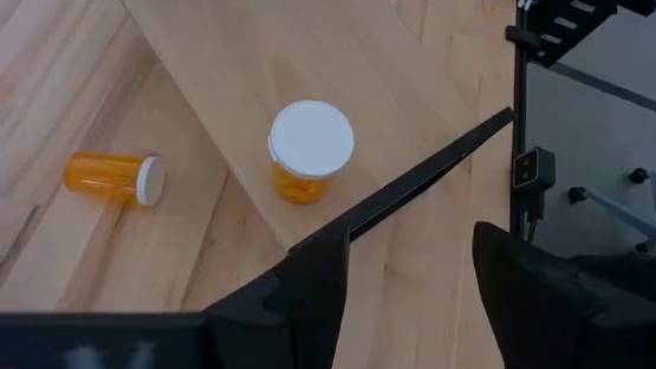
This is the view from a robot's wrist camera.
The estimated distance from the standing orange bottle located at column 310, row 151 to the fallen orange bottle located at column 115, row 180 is 0.237 m.
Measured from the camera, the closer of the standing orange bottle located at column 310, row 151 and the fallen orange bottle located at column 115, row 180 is the standing orange bottle.
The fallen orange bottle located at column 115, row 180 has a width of 0.045 m.
